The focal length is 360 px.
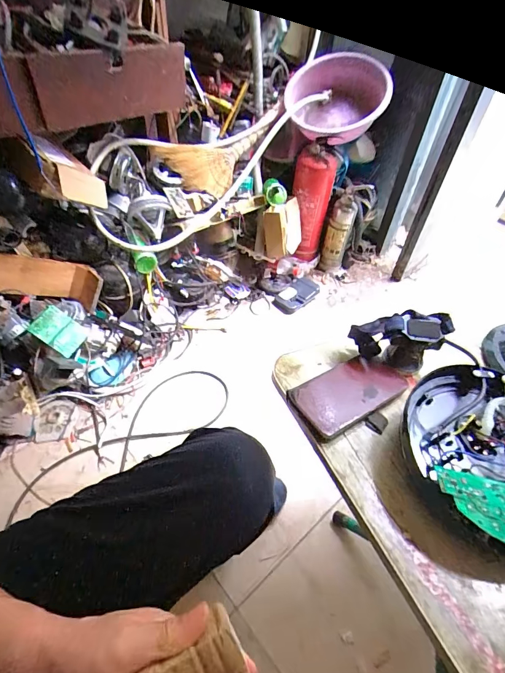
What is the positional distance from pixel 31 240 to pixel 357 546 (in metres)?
1.13

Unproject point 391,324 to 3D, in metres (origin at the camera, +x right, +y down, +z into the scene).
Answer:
(0.192, -0.017, 0.499)

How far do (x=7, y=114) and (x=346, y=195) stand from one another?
1025 millimetres

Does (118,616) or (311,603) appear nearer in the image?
(118,616)

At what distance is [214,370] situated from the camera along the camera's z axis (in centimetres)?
114.5

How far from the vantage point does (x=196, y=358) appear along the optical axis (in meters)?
1.16

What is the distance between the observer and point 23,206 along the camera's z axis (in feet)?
3.14

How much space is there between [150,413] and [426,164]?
139.4 centimetres

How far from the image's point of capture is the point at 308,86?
1274 mm

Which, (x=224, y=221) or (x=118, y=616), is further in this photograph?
(x=224, y=221)

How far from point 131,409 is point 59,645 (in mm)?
766

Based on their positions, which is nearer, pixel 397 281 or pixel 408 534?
pixel 408 534

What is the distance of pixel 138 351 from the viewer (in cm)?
109.7

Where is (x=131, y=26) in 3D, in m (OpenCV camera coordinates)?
(-0.298, -0.762, 0.882)

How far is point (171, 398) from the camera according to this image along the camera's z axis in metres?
1.04

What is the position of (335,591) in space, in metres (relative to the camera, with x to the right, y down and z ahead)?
(0.168, 0.514, 0.724)

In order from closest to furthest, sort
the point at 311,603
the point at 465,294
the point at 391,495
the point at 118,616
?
the point at 118,616 < the point at 391,495 < the point at 311,603 < the point at 465,294

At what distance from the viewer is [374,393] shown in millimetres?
491

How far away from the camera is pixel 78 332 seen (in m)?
1.00

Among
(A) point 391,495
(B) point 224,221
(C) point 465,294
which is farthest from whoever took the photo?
(C) point 465,294

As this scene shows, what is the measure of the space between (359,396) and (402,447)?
8.1cm

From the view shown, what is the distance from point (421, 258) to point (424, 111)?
0.53m

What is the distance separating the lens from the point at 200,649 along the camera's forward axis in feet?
0.84
